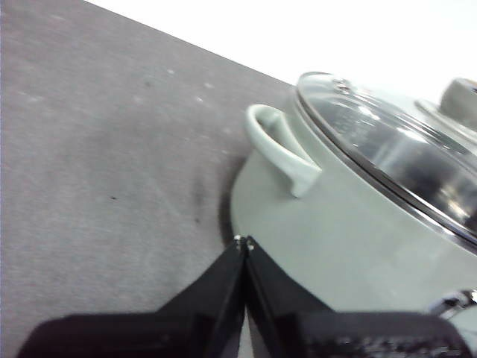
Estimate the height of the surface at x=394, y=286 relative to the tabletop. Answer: 9.8 cm
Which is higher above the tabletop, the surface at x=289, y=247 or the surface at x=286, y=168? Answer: the surface at x=286, y=168
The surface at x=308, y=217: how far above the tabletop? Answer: 9.5 cm
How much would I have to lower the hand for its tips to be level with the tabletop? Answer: 11.7 cm
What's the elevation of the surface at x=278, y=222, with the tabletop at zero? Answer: 7.3 cm
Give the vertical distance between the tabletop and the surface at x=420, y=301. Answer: 10.0 cm
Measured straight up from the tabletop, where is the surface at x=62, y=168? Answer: 0.0 cm
